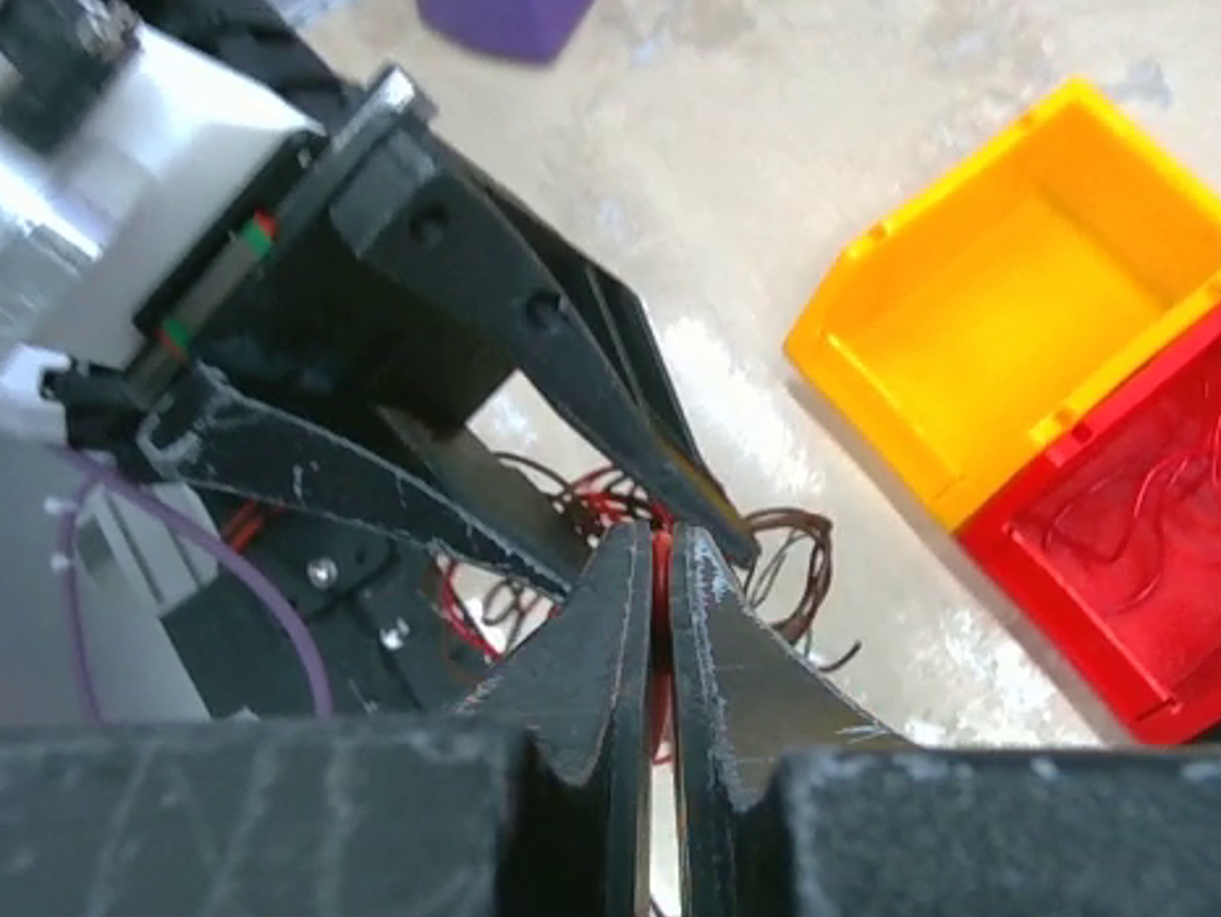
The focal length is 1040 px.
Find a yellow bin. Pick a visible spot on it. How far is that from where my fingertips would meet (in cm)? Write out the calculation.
Where the fingertips would meet: pixel (663, 548), depth: about 14.9 cm
Yellow bin: pixel (981, 318), depth: about 51.9 cm
Forward = object depth - fingertip depth = 51.9 - 14.9 = 37.0 cm
Right of the fingertips: about 15.6 cm
Down from the fingertips: about -7.1 cm
Straight-line distance = sqrt(forward^2 + right^2 + down^2) = sqrt(37.0^2 + 15.6^2 + (-7.1)^2) = 40.8 cm
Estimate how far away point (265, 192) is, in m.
0.18
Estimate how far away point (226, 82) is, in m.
0.17
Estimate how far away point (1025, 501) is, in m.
0.43
